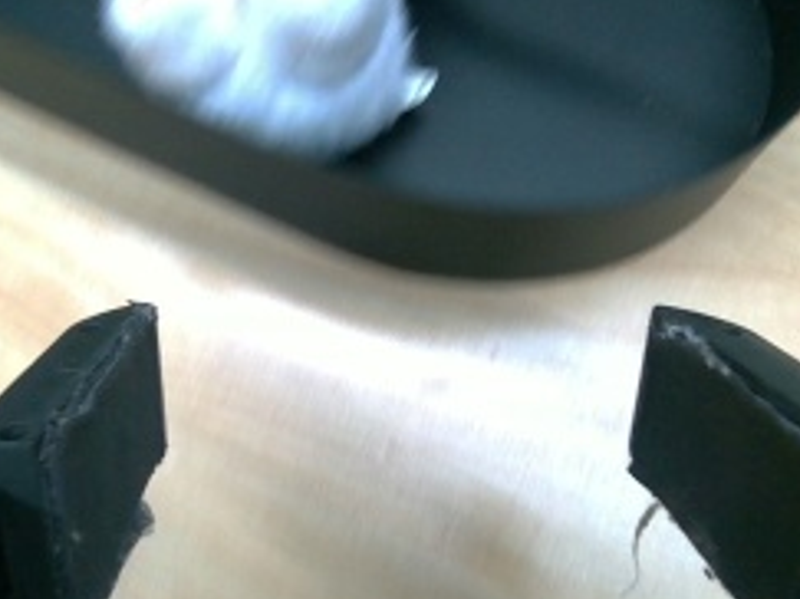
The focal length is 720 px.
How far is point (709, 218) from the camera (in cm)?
15.6
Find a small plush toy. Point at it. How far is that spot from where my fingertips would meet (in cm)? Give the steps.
Where the fingertips would meet: pixel (397, 380), depth ≈ 11.2 cm
Small plush toy: pixel (251, 18), depth ≈ 12.6 cm
Ahead = object depth − fingertip depth = 12.6 − 11.2 = 1.4 cm
Right of the fingertips ≈ -2.4 cm
Down from the fingertips ≈ -6.3 cm
Distance = √(ahead² + right² + down²) = √(1.4² + (-2.4)² + (-6.3)²) = 6.9 cm
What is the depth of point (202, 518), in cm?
13.0
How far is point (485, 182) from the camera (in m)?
0.158
